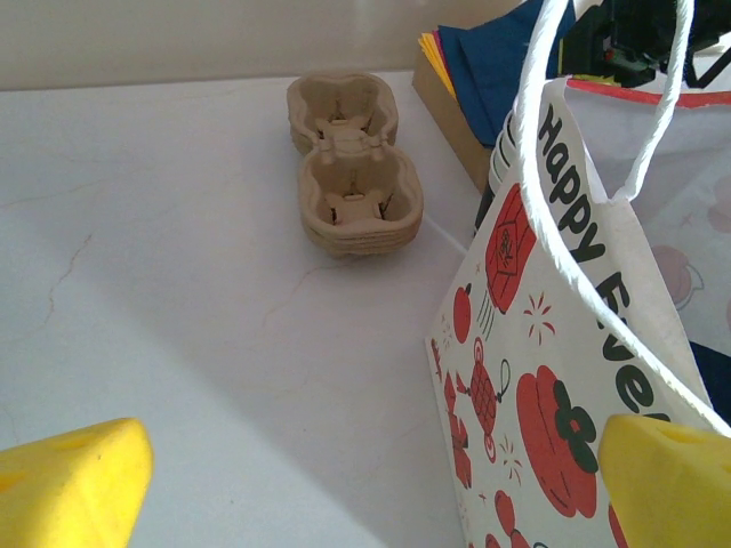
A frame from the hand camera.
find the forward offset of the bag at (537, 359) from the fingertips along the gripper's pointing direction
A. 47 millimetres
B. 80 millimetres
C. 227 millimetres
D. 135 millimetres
B
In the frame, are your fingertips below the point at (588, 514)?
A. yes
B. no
B
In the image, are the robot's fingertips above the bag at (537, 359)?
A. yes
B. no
B
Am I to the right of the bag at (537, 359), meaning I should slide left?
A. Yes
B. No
B
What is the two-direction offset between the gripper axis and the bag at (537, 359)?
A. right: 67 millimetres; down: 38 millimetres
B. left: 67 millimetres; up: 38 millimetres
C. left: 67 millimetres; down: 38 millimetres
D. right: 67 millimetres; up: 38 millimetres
A
